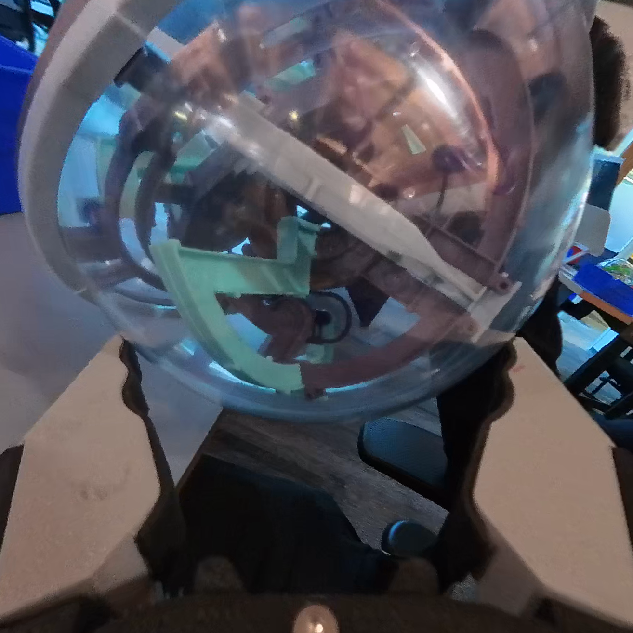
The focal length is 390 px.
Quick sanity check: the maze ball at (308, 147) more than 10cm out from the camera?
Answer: No
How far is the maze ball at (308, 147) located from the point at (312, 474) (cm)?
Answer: Around 126.1cm
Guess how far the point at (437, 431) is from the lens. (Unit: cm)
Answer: Around 172.5cm
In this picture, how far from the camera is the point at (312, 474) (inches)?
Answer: Around 47.6in
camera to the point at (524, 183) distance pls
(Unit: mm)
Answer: Around 88mm
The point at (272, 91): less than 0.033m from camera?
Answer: No
